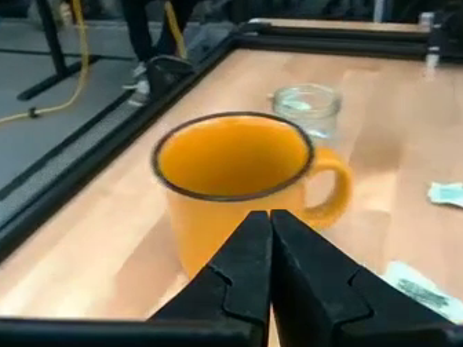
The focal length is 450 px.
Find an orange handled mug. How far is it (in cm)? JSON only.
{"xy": [236, 160], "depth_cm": 35.6}
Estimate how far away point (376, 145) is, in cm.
47.9
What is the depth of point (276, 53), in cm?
74.4
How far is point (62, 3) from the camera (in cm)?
367.6
